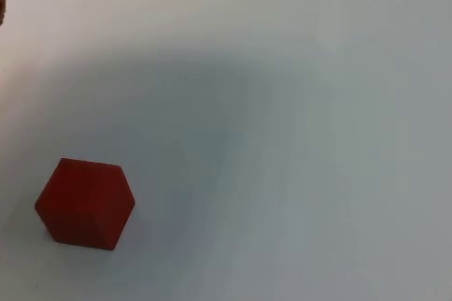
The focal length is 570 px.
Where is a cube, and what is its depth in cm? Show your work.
Position in the image: (85, 204)
Edge pixels: (39, 196), (132, 210)
Span in pixels = √((132 − 39)² + (210 − 196)²) = 94 px
Actual span ≈ 7.2 cm
Distance from the camera = focal length × actual span ÷ span in pixels = 570 × 7.2 ÷ 94 = 43.7 cm
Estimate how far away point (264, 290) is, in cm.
42.3
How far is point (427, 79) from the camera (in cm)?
56.2
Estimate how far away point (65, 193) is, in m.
0.427
